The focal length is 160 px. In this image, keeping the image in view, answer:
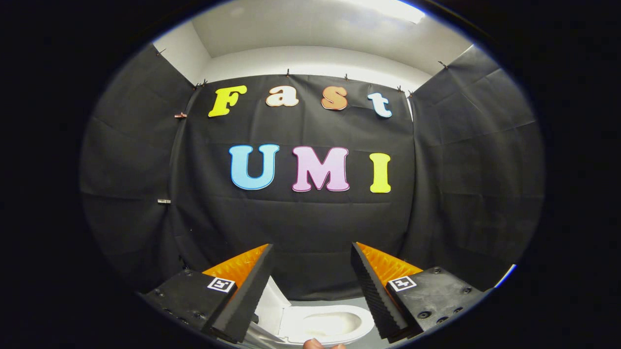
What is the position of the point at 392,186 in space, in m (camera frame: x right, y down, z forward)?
(0.611, 0.100, 1.088)

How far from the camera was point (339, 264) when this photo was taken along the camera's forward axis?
971 mm

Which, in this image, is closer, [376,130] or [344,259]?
[344,259]

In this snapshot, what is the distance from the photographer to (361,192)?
1052mm

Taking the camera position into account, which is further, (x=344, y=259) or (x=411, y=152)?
(x=411, y=152)

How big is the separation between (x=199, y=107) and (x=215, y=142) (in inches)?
21.06

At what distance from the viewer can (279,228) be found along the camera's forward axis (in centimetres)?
95.3

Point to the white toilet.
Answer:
(330, 326)

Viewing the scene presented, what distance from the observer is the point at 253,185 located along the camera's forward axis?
98.3 cm

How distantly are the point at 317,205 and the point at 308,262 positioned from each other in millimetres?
470

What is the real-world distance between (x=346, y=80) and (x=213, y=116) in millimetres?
1237

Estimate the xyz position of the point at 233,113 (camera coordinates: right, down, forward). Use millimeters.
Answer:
(-614, -568, 1099)

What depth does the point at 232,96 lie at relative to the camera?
44.36 inches

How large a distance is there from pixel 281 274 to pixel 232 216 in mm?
590

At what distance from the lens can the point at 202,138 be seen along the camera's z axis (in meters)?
1.034

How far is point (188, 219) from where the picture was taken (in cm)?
89.2

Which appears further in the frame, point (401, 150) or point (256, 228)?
point (401, 150)

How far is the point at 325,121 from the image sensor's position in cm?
114.7
